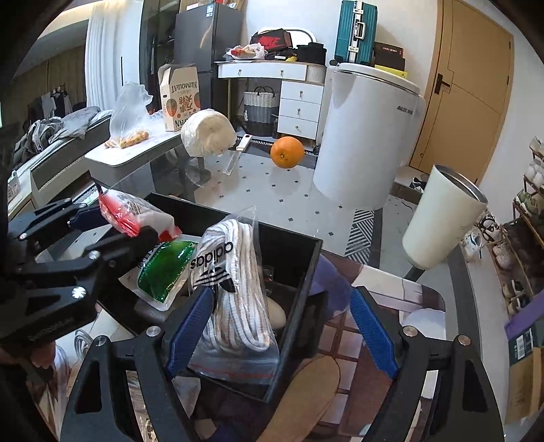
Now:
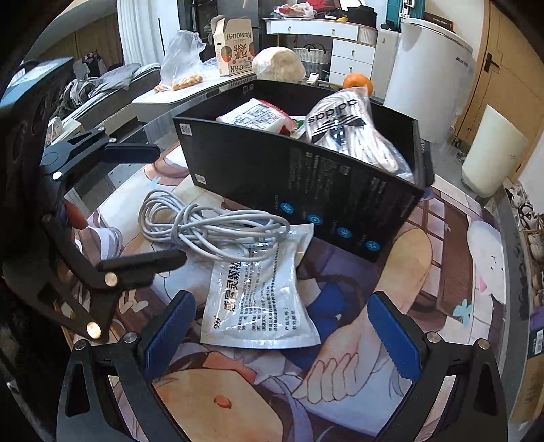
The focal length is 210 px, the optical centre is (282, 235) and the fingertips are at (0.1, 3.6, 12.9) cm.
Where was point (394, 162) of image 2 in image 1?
[265, 336]
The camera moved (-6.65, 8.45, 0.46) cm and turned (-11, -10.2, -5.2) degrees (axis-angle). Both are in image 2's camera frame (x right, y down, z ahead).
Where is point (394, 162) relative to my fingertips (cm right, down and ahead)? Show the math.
Same point in image 1: (265, 336)
Lens distortion: too large to triangulate
Depth by eye: about 11.5 cm
Right of the camera: about 7.3 cm
Down from the camera: about -4.7 cm
From the fingertips = (right, down, depth) - fingertips = (7.3, -4.7, 11.5) - (0.1, 3.6, 12.9) = (7.2, -8.3, -1.4) cm
Between the fingers? no
